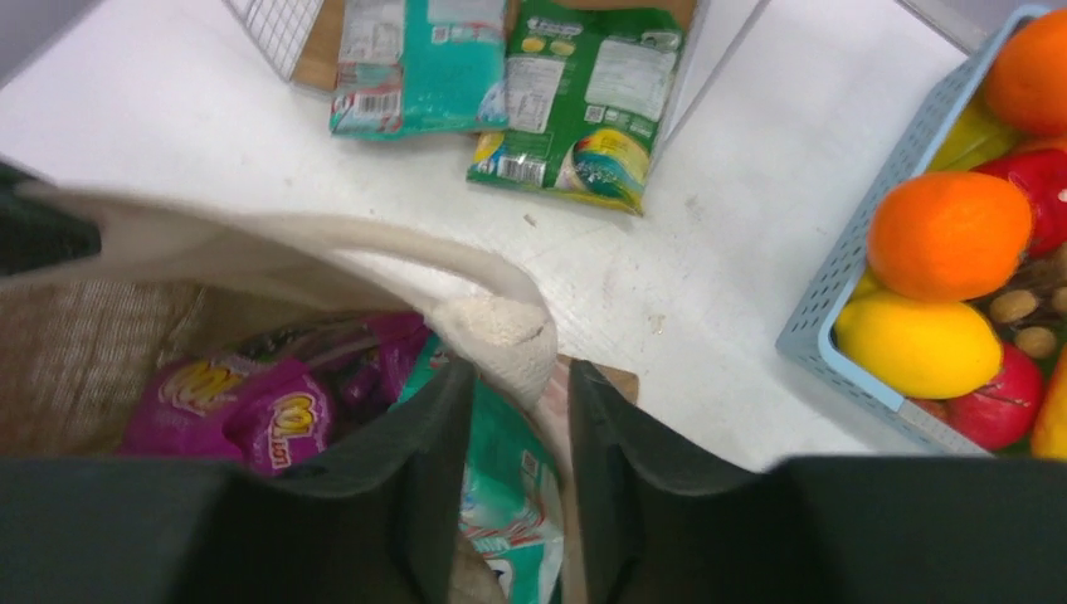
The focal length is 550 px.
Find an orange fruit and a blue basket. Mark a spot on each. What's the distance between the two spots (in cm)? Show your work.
Orange fruit: at (954, 219), depth: about 27.6 cm
Blue basket: at (805, 345), depth: about 35.9 cm
Offset across the image: about 7.9 cm
Depth offset = 35.9 - 27.6 = 8.3 cm
Distance = sqrt(offset across the image^2 + depth offset^2) = sqrt(7.9^2 + 8.3^2) = 11.5 cm
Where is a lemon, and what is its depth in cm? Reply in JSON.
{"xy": [924, 345], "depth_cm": 31.6}
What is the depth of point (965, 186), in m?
0.279
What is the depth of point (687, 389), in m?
0.411
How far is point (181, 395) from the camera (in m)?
0.283
